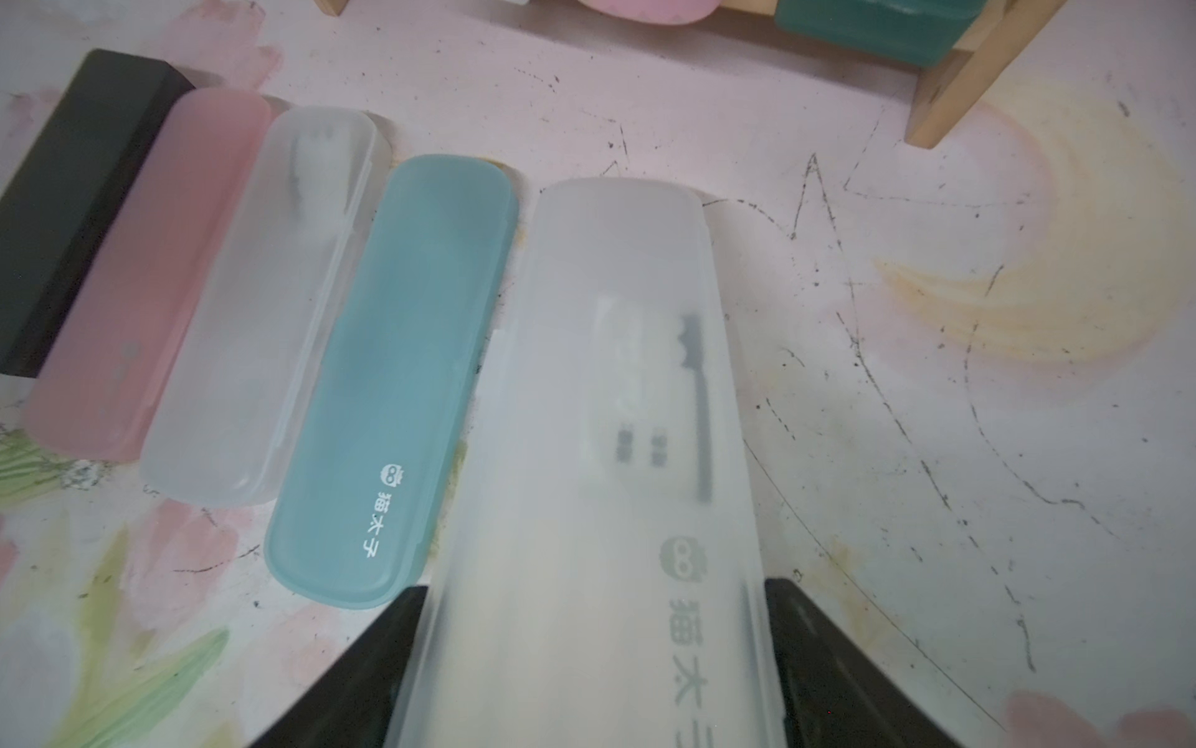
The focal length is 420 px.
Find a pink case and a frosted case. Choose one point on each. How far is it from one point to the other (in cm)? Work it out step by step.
Pink case: at (101, 380), depth ≈ 22.4 cm
Frosted case: at (243, 378), depth ≈ 21.9 cm
Offset in the image plane ≈ 8.1 cm
Depth offset = 22.4 - 21.9 = 0.5 cm
Straight-line distance = √(offset in the image plane² + depth offset²) = √(8.1² + 0.5²) = 8.1 cm
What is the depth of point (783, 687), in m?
0.077
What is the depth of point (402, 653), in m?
0.080
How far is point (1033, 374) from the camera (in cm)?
19.2
